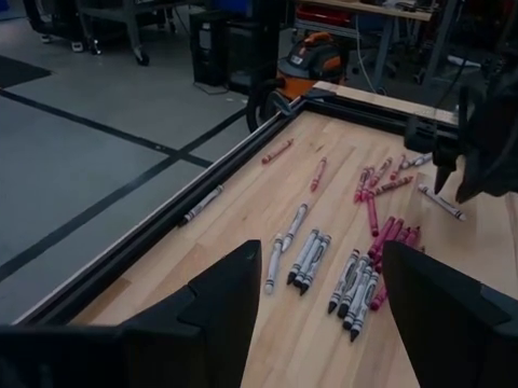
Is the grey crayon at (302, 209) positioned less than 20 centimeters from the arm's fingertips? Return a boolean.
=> False
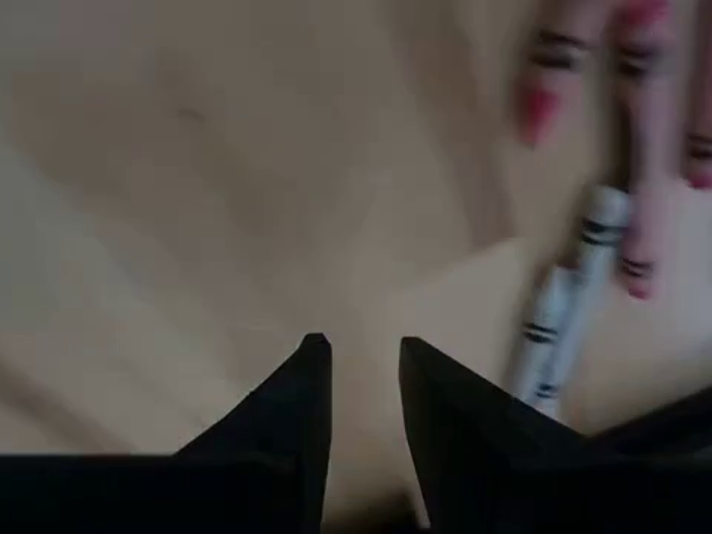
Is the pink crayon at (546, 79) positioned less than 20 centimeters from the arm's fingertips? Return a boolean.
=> True
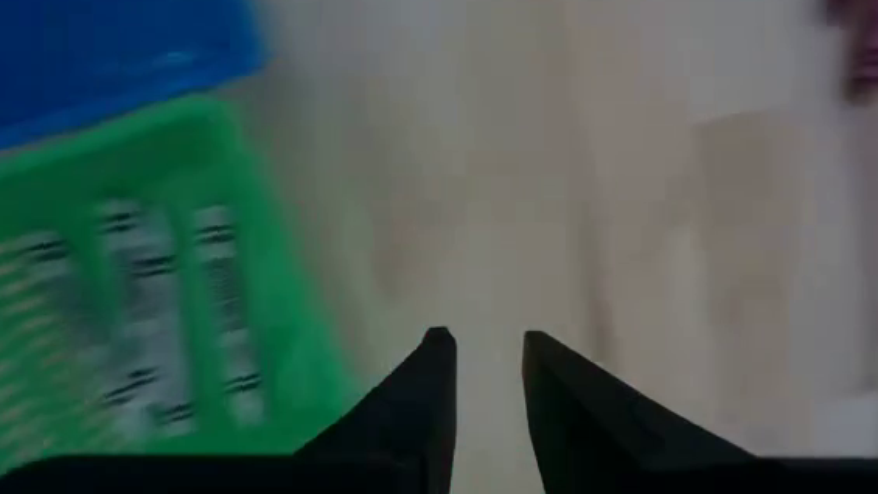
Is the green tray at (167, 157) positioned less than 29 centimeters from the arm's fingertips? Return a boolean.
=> True
